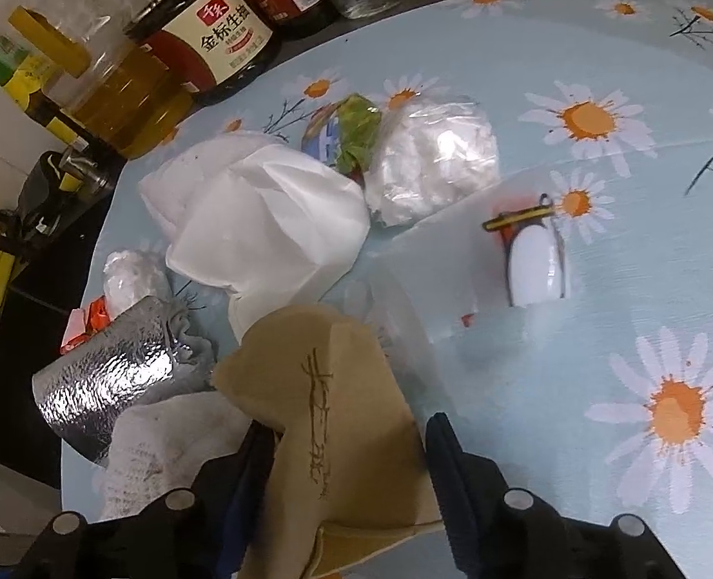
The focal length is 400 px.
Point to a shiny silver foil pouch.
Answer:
(106,385)

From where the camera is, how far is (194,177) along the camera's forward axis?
0.595 feet

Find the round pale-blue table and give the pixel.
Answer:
[706,301]

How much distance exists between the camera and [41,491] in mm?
241

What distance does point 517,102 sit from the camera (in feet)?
0.58

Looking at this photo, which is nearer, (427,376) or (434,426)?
(434,426)

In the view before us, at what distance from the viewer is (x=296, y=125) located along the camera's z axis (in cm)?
24.5

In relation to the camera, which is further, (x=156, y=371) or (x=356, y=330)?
(x=156, y=371)

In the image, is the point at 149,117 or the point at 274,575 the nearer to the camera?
the point at 274,575

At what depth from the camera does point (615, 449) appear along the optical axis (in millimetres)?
105

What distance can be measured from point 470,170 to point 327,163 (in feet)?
0.26

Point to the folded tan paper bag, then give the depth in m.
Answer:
[345,417], 0.100 m

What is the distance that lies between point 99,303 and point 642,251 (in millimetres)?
304

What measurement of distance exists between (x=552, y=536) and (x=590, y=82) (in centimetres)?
21.0

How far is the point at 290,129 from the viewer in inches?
9.68

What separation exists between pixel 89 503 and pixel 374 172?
28.0 centimetres

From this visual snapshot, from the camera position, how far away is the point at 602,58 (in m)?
0.17

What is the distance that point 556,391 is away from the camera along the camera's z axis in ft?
0.40

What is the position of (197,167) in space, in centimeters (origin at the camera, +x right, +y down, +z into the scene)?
(-7.9, -6.2, 18.1)

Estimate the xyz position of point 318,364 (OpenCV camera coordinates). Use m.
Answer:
(-0.010, 0.019, 0.099)
